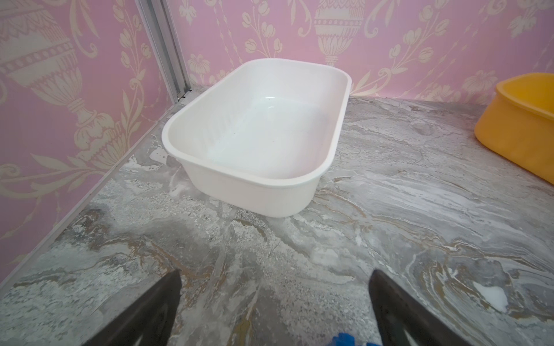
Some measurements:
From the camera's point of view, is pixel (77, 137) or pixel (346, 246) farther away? pixel (77, 137)
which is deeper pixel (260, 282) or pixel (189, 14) pixel (189, 14)
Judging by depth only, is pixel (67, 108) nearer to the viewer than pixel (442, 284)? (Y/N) N
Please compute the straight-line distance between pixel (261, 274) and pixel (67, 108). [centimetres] 30.1
